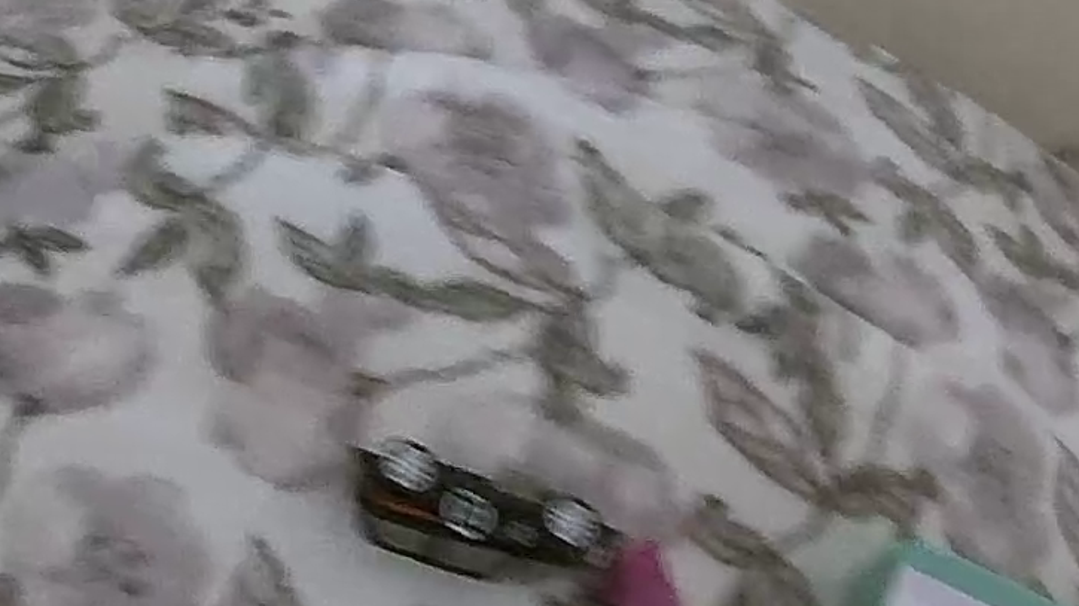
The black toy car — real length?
around 2.6 inches

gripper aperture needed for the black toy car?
around 1.0 inches

